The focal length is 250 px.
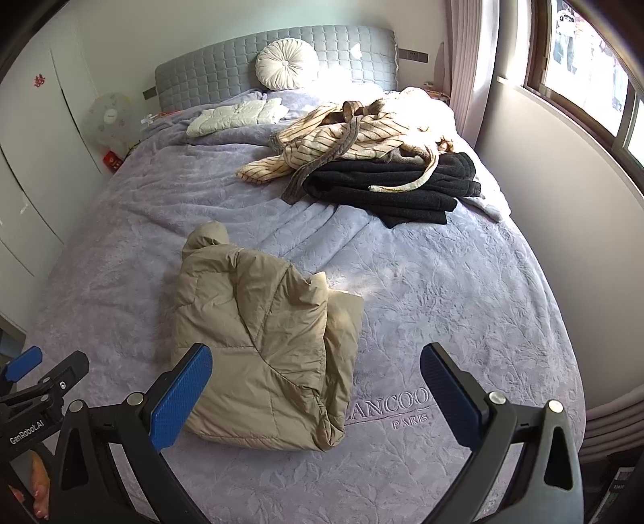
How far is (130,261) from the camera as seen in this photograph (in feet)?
1.81

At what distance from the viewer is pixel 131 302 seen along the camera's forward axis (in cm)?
46.7

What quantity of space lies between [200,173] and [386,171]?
0.67m

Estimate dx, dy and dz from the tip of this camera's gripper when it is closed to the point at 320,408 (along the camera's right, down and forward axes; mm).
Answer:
(3, 142, 165)

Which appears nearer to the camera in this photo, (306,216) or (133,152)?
(306,216)

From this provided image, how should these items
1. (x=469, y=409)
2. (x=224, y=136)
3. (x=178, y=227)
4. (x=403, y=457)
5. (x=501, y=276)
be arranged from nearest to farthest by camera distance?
(x=469, y=409), (x=403, y=457), (x=501, y=276), (x=178, y=227), (x=224, y=136)

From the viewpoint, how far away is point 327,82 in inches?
38.60

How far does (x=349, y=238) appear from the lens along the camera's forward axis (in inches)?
19.55

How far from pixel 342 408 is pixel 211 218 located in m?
0.55

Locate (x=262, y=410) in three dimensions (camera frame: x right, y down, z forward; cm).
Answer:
(-7.3, 18.2, 28.7)

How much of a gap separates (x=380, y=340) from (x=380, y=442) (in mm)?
163

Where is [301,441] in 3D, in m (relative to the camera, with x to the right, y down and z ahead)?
(-0.020, 0.212, 0.261)

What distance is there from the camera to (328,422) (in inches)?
11.01

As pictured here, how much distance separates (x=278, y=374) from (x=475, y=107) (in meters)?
1.07

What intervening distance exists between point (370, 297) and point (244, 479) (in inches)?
14.47

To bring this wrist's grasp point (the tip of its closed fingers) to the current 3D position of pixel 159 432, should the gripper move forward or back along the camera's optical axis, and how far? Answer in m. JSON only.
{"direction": "back", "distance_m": 0.072}

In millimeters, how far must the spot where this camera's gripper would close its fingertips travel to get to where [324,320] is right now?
214

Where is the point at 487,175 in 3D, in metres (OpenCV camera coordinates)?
(0.543, -0.313, 0.606)

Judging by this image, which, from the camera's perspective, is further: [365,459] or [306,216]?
[306,216]

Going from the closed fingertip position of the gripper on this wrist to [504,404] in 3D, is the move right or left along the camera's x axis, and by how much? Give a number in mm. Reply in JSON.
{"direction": "right", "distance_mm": 63}

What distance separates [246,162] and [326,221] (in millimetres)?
460

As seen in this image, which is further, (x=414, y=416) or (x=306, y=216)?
(x=306, y=216)

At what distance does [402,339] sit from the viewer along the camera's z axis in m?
0.37

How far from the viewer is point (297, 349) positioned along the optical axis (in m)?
0.32

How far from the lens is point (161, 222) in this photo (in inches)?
24.68

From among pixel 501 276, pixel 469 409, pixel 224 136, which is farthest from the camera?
pixel 224 136

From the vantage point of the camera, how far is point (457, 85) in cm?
64.2
